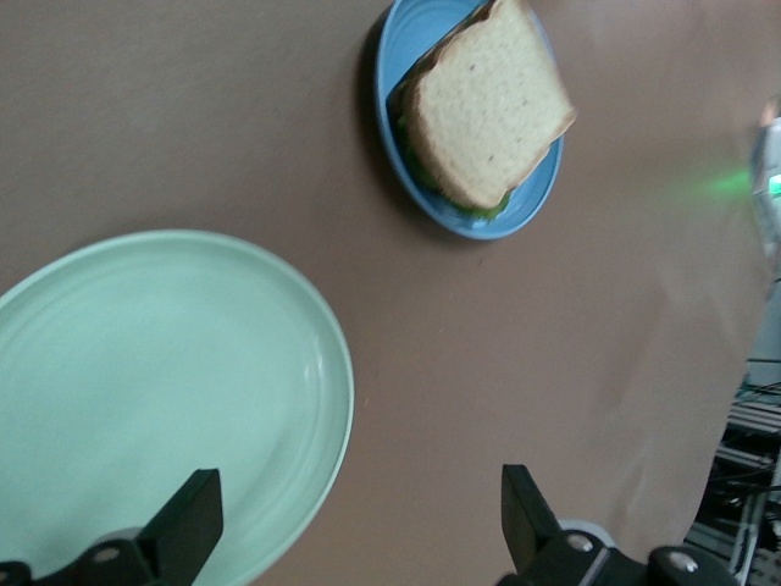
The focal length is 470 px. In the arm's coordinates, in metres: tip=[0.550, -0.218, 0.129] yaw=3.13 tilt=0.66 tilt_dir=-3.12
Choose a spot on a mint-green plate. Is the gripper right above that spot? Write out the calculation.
Mint-green plate: at (147, 391)
Spot straight below the gripper: (229, 394)
Error right in the image: about -0.043 m
Error up in the image: about 0.010 m
Image right, in the arm's axes = (cos(yaw), sin(yaw)) = (cos(3.13), sin(3.13)) = (-1.000, 0.012)
Image up, in the arm's axes = (-sin(yaw), cos(yaw)) = (-0.012, -1.000)
Move = error right * image right + error up * image up = -0.043 * (-1.000, 0.012) + 0.010 * (-0.012, -1.000) = (0.043, -0.011) m
New position = tip + move = (0.550, -0.218) + (0.043, -0.011) = (0.593, -0.229) m
Length of the move = sqrt(0.043^2 + (-0.011)^2) = 0.044 m
Lined up (within 0.02 m)? 0.044 >= 0.02, so no
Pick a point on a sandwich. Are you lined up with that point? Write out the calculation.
Sandwich: at (487, 104)
Spot straight below the gripper: (229, 394)
Error right in the image: about 0.161 m
Error up in the image: about 0.180 m
Image right, in the arm's axes = (cos(yaw), sin(yaw)) = (cos(3.13), sin(3.13)) = (-1.000, 0.012)
Image up, in the arm's axes = (-sin(yaw), cos(yaw)) = (-0.012, -1.000)
Move = error right * image right + error up * image up = 0.161 * (-1.000, 0.012) + 0.180 * (-0.012, -1.000) = (-0.163, -0.178) m
New position = tip + move = (0.550, -0.218) + (-0.163, -0.178) = (0.387, -0.396) m
Length of the move = sqrt((-0.163)^2 + (-0.178)^2) = 0.241 m
Lined up (within 0.02 m)? 0.241 >= 0.02, so no
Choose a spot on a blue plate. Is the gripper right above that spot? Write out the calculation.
Blue plate: at (403, 38)
Spot straight below the gripper: (229, 394)
Error right in the image: about 0.133 m
Error up in the image: about 0.237 m
Image right, in the arm's axes = (cos(yaw), sin(yaw)) = (cos(3.13), sin(3.13)) = (-1.000, 0.012)
Image up, in the arm's axes = (-sin(yaw), cos(yaw)) = (-0.012, -1.000)
Move = error right * image right + error up * image up = 0.133 * (-1.000, 0.012) + 0.237 * (-0.012, -1.000) = (-0.136, -0.235) m
New position = tip + move = (0.550, -0.218) + (-0.136, -0.235) = (0.414, -0.453) m
Length of the move = sqrt((-0.136)^2 + (-0.235)^2) = 0.272 m
Lined up (within 0.02 m)? 0.272 >= 0.02, so no
